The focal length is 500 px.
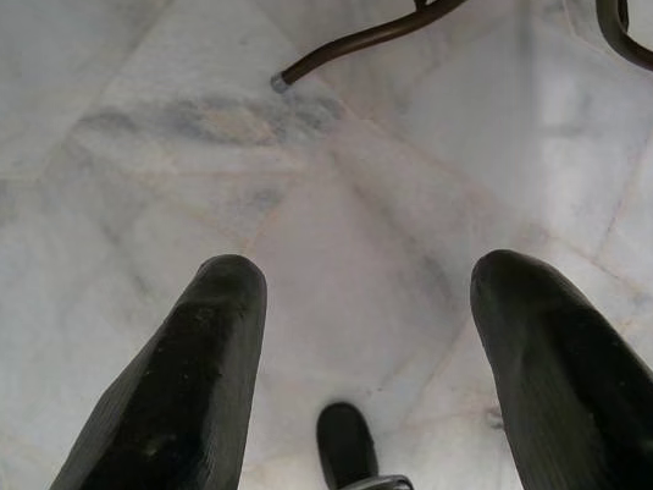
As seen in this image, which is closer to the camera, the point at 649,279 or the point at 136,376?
the point at 136,376

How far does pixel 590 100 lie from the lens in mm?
721

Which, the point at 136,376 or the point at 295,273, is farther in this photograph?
the point at 295,273

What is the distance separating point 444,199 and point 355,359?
255 mm

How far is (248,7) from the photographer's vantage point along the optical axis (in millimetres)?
763

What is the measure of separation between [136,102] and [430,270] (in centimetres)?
49.5

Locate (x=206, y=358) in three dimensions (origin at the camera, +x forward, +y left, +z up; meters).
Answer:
(0.064, 0.015, -0.015)

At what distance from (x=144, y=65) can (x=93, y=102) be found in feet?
0.31

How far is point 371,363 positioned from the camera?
658 millimetres

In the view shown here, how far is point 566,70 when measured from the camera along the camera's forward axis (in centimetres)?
73.0

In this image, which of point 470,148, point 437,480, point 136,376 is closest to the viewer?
point 136,376

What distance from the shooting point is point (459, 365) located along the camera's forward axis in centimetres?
65.5

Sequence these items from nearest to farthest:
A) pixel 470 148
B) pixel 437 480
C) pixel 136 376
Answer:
1. pixel 136 376
2. pixel 437 480
3. pixel 470 148

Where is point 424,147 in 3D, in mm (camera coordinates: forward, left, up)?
(712, -140, 140)

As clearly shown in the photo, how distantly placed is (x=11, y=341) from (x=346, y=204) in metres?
0.49

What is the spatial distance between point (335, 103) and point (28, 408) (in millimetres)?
593

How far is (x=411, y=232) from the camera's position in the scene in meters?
0.69

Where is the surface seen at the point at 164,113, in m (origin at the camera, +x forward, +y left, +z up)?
(0.736, 0.238, 0.193)

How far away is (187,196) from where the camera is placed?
70.9cm

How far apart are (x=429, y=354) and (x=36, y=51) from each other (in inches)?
29.82

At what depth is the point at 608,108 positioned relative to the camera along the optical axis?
2.356ft

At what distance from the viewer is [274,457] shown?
639 mm

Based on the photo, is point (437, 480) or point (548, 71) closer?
point (437, 480)
